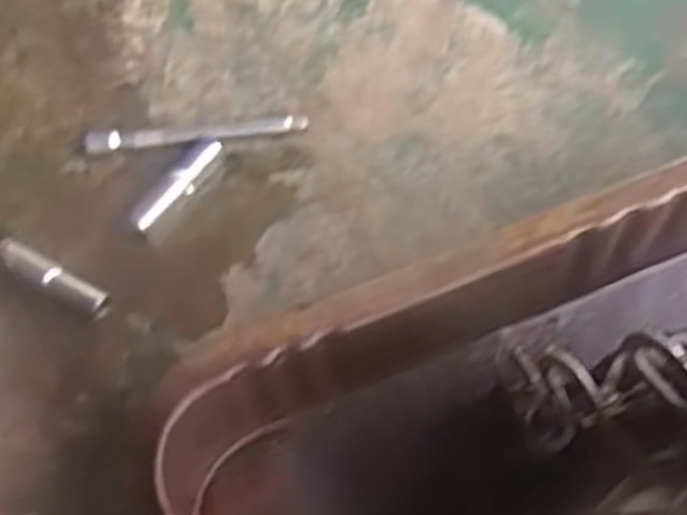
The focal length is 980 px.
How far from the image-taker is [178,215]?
2.214 ft

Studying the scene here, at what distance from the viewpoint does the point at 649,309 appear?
2.084 ft

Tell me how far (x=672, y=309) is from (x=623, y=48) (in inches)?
8.20

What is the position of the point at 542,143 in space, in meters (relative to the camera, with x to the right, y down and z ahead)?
(0.140, -0.081, 0.695)

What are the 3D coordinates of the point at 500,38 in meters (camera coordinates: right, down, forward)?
(0.116, -0.161, 0.731)

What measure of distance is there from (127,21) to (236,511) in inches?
14.74

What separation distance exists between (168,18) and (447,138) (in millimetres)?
226

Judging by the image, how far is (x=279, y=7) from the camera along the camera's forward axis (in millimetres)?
744

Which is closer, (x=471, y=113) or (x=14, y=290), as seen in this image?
(x=14, y=290)

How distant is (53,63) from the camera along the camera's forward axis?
0.73m

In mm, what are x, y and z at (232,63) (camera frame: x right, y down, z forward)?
(-80, -140, 722)

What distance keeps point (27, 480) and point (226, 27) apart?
0.35 meters

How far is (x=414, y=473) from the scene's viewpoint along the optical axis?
582mm

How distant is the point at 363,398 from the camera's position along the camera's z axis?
614 mm

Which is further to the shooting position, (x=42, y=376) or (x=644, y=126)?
(x=644, y=126)

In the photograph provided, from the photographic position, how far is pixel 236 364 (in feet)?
1.73

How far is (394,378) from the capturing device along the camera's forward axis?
0.62 m

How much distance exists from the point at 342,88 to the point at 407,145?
64 millimetres

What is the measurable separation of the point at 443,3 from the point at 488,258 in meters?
0.27

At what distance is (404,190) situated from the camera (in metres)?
0.68

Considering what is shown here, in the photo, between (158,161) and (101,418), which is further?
(158,161)
